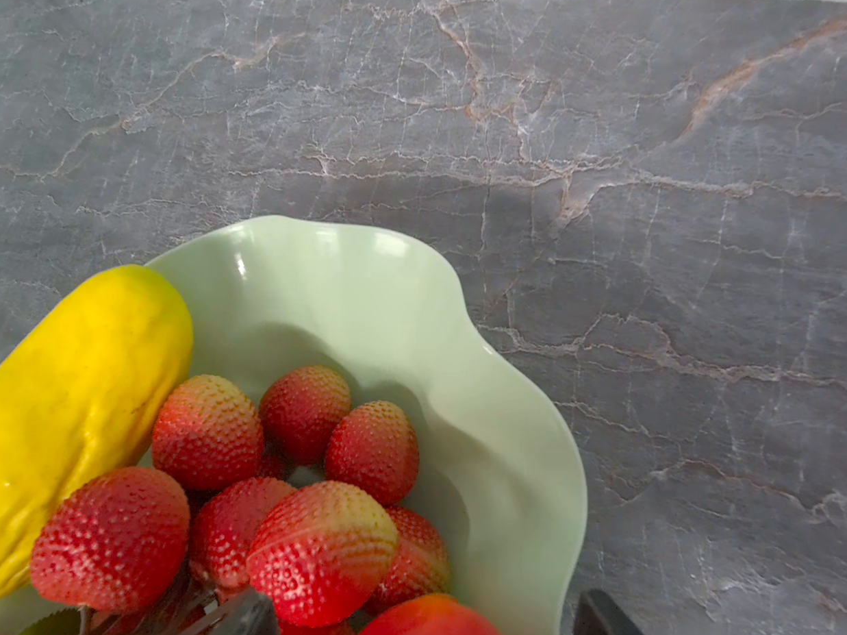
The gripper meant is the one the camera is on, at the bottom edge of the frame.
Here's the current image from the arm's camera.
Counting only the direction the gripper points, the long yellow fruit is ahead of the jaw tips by 0.065 m.
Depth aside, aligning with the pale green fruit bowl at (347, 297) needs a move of 0.033 m left and 0.030 m up.
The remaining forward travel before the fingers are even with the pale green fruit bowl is 0.114 m.
